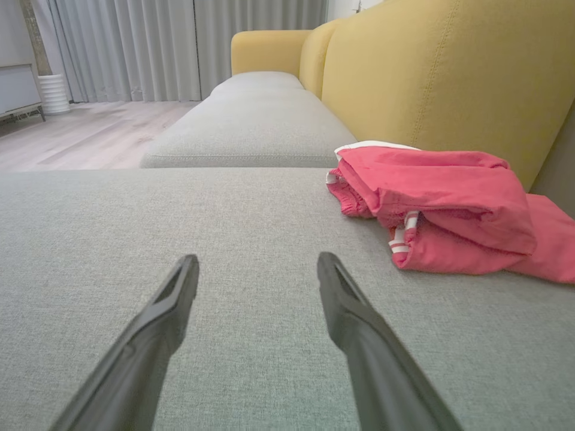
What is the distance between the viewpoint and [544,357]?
0.203 meters

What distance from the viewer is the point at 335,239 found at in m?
0.293

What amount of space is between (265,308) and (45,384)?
148 millimetres

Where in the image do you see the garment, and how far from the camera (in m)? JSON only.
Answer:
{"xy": [445, 204], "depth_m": 0.251}

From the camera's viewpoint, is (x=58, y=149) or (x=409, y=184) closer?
(x=409, y=184)

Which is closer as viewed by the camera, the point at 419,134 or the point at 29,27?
the point at 419,134

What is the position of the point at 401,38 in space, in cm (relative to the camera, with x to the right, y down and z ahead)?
(23.7, -37.4, 67.4)

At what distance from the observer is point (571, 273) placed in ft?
0.861

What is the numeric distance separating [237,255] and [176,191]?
158 mm

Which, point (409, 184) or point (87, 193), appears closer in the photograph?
point (409, 184)

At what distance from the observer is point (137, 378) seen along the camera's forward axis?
5.7cm

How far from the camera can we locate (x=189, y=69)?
3.559 m

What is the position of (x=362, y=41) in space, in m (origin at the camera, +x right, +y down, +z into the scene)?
(0.226, -0.535, 0.974)

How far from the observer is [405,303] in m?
0.230

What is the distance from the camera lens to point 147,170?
18.56 inches

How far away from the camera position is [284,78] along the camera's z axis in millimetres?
2124

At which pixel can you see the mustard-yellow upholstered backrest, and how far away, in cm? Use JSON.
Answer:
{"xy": [457, 78], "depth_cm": 57.3}

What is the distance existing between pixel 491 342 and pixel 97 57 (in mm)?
4431

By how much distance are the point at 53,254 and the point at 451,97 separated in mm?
668
